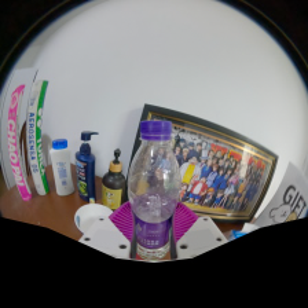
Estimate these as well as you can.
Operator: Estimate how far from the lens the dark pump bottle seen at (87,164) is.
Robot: Somewhere near 29.8 cm.
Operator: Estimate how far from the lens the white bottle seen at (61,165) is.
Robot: Somewhere near 28.7 cm.
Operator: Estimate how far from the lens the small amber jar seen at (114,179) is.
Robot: Somewhere near 31.5 cm.
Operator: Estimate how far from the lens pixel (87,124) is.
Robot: Somewhere near 44.4 cm.
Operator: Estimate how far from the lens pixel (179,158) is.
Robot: Somewhere near 37.2 cm.
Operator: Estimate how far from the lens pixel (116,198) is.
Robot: Somewhere near 32.6 cm.
